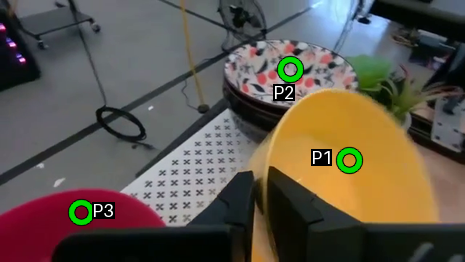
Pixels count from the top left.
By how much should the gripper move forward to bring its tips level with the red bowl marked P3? Around 2.1 centimetres to go.
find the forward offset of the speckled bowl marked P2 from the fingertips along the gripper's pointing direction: It's 17.3 centimetres.
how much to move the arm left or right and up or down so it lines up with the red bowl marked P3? Go 10.4 centimetres to the left and 3.9 centimetres down.
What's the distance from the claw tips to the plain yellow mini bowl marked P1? The fingertips are 8.2 centimetres from the plain yellow mini bowl marked P1.
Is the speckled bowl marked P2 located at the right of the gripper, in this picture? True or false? true
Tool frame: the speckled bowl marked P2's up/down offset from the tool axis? Jog 3.3 centimetres up.
